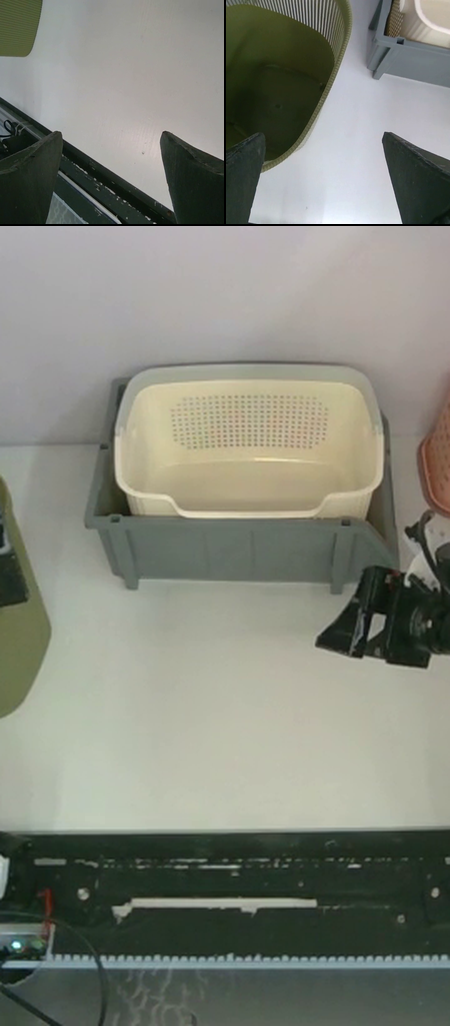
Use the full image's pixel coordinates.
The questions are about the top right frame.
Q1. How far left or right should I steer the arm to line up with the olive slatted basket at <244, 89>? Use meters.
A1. Left: 0.192m.

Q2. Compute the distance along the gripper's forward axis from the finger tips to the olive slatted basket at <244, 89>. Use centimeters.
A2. Approx. 26.4cm.

